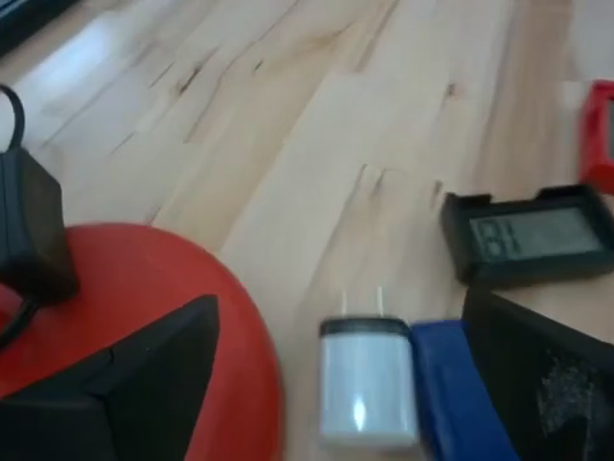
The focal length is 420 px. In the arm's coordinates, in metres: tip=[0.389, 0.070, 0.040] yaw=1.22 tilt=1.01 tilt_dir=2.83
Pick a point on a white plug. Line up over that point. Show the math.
White plug: pixel (363, 378)
Spot straight below the gripper: (346, 337)
Gap right in the image ≈ 0.004 m
Gap up in the image ≈ -0.011 m
Image right, in the arm's axes = (cos(yaw), sin(yaw)) = (cos(1.22), sin(1.22)) = (0.344, 0.939)
Image up, in the arm's axes = (-sin(yaw), cos(yaw)) = (-0.939, 0.344)
Move = gap right · image right + gap up · image up = 0.004 · (0.344, 0.939) + (-0.011) · (-0.939, 0.344) = (0.012, 0.000) m
New position = tip + move = (0.389, 0.070) + (0.012, 0.000) = (0.401, 0.070) m
Distance to move = √(0.012² + 0.000²) = 0.012 m
Lined up before moving (within 0.02 m)? 0.012 < 0.02, so yes
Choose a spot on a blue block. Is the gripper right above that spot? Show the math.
Blue block: pixel (447, 391)
Spot straight below the gripper: (346, 337)
Gap right in the image ≈ 0.030 m
Gap up in the image ≈ -0.012 m
Image right, in the arm's axes = (cos(yaw), sin(yaw)) = (cos(1.22), sin(1.22)) = (0.344, 0.939)
Image up, in the arm's axes = (-sin(yaw), cos(yaw)) = (-0.939, 0.344)
Move = gap right · image right + gap up · image up = 0.030 · (0.344, 0.939) + (-0.012) · (-0.939, 0.344) = (0.022, 0.024) m
New position = tip + move = (0.389, 0.070) + (0.022, 0.024) = (0.411, 0.094) m
Distance to move = √(0.022² + 0.024²) = 0.033 m
Lined up (within 0.02 m)? 0.033 ≥ 0.02, so no
